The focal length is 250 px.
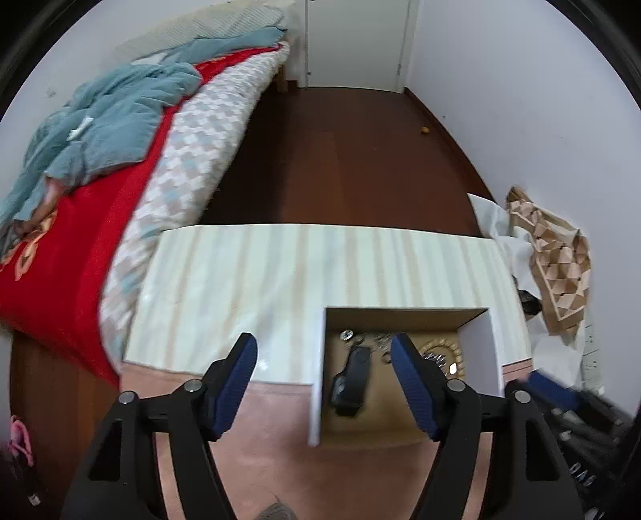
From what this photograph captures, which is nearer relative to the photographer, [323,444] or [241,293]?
[323,444]

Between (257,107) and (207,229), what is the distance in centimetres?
162.3

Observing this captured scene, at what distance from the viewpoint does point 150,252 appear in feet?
1.00

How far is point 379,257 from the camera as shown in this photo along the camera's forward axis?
0.32m

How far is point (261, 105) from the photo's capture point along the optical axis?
146.2 centimetres

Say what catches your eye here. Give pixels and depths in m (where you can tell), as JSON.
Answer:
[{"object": "black band", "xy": [353, 380]}, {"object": "striped cloth", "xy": [281, 272], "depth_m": 0.301}, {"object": "pink cloth", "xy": [281, 440], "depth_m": 0.208}, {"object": "wooden bead bracelet", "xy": [441, 352]}]

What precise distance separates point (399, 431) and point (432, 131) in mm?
1735

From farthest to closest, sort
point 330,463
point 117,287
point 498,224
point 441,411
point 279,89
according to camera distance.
point 279,89, point 498,224, point 117,287, point 330,463, point 441,411

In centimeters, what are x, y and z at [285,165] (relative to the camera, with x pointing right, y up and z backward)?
(-17.7, 50.6, -108.4)

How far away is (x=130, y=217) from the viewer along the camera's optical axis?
0.988ft

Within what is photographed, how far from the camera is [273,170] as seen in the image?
1.06 metres

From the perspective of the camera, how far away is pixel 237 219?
911 mm

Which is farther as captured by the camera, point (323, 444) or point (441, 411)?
point (323, 444)

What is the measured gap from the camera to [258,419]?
0.713 ft

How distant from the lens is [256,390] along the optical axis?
0.23 m

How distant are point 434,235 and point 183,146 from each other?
20.42 inches

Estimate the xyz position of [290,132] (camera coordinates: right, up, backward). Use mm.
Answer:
(-186, 798, -1244)

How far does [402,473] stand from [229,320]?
26.5 cm
